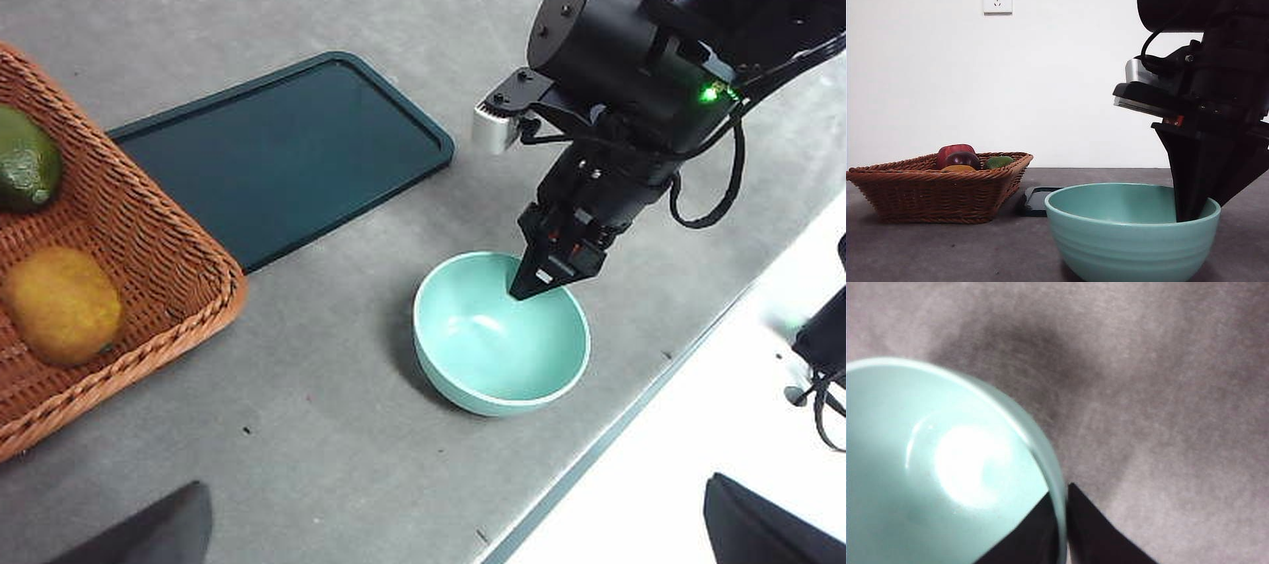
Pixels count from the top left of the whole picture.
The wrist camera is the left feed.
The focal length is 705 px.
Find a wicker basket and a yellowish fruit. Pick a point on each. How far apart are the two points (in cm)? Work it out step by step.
Wicker basket: pixel (155, 263), depth ≈ 45.0 cm
Yellowish fruit: pixel (64, 304), depth ≈ 39.3 cm
Difference in the image plane ≈ 3.7 cm
Depth difference = 45.0 - 39.3 = 5.7 cm
Straight-line distance = √(difference in the image plane² + depth difference²) = √(3.7² + 5.7²) = 6.8 cm
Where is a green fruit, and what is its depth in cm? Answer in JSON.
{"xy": [9, 156], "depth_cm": 43.7}
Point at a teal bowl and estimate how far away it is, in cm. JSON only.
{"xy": [499, 334], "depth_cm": 51.3}
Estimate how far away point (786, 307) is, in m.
0.608
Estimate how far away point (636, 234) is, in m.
0.625
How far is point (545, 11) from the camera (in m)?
0.370
